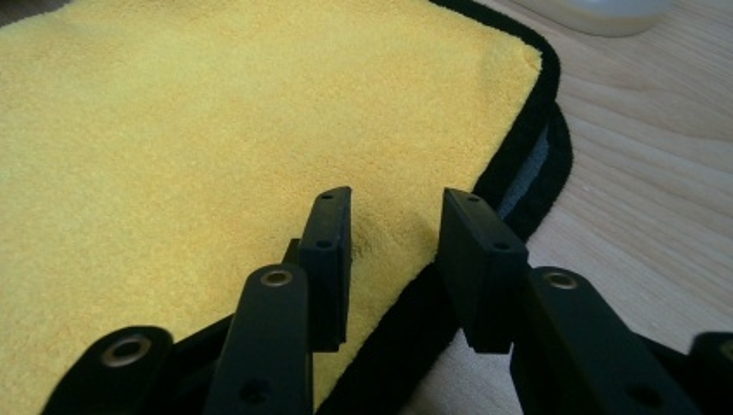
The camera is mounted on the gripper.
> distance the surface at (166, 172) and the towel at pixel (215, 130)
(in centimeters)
approximately 2.0 cm
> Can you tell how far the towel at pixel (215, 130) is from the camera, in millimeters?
approximately 116 mm
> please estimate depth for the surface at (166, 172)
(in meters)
approximately 0.105 m
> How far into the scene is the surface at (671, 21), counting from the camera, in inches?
approximately 7.0 in
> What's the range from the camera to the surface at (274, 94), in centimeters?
approximately 12.7 cm
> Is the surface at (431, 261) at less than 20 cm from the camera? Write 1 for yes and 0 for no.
1
